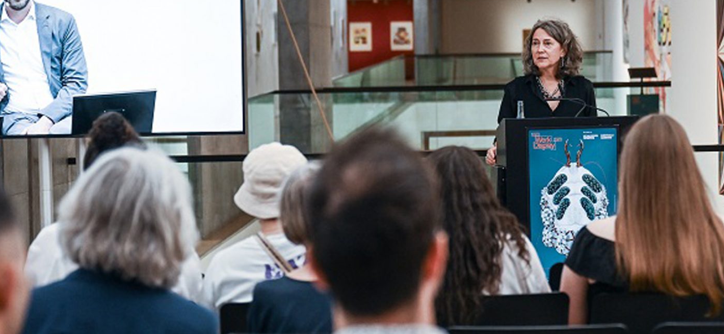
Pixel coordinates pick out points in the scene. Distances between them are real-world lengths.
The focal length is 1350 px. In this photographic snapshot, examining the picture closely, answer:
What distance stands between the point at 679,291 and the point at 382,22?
3976 cm

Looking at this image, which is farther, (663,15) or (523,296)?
(663,15)

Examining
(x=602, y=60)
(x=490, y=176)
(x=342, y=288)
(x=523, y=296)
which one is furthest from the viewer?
(x=602, y=60)

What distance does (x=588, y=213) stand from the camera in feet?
16.9

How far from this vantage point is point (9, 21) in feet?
20.2

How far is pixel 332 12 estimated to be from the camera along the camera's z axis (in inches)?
1200

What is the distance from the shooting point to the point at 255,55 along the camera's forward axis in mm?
15062

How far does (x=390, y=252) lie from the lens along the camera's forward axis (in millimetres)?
1363

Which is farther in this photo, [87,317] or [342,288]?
[87,317]

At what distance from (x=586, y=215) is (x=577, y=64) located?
1.13m

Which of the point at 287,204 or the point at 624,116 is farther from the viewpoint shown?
the point at 624,116

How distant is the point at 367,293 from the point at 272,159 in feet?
8.67

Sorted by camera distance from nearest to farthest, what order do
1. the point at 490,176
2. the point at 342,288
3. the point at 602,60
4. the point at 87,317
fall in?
the point at 342,288
the point at 87,317
the point at 490,176
the point at 602,60

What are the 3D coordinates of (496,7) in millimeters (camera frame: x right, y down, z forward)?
(3983, -4728, 39835)

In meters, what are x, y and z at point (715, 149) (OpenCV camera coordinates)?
(1.74, -0.09, 6.54)

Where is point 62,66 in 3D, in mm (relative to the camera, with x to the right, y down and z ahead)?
(-1352, -456, 6217)

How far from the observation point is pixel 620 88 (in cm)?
1393

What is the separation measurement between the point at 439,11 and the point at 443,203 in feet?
116

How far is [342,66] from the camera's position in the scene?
31.0 m

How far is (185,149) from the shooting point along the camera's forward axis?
10362 mm

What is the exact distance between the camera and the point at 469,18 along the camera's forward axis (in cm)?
3991

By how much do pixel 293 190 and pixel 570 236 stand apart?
85.4 inches

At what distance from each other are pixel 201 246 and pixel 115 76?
3.57 metres
